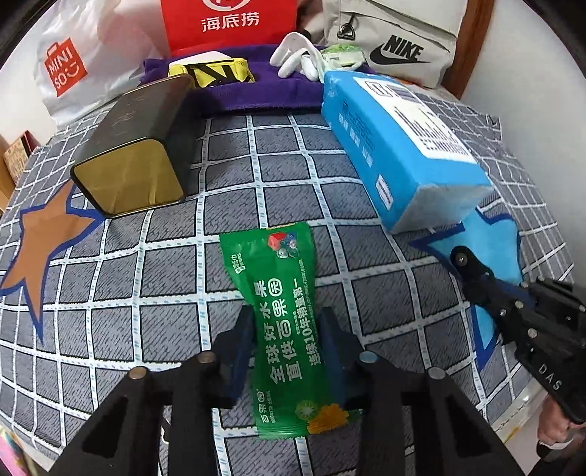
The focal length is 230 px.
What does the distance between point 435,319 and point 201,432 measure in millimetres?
143

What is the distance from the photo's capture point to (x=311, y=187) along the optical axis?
0.17 meters

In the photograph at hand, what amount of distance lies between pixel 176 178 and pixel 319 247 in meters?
0.10

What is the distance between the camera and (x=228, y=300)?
12.3 centimetres

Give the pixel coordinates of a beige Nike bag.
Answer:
(396, 32)

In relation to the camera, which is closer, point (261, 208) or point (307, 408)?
point (307, 408)

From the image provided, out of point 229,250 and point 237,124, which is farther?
point 237,124

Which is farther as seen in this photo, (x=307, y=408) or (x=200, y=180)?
(x=200, y=180)

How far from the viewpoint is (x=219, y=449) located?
0.08m

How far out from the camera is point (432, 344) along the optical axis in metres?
0.12

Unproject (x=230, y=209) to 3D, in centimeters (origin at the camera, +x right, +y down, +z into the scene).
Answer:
(-4.2, -2.0, 15.4)

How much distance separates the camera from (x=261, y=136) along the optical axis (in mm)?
198

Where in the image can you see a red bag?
(229, 18)

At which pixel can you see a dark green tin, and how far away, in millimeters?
[135,142], 103 millimeters

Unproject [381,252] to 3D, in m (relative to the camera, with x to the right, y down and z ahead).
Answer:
(0.057, 0.009, 0.144)

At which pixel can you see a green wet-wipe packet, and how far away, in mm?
(274, 264), 129 mm

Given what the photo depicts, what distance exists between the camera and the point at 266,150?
18.9cm

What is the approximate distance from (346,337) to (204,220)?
0.12 meters

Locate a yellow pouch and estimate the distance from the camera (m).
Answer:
(211, 72), 0.224 m

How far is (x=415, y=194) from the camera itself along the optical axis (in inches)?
4.48

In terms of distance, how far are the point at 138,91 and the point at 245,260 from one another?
184 mm

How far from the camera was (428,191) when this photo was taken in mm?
113

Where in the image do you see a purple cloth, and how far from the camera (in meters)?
(252, 90), 0.193 meters
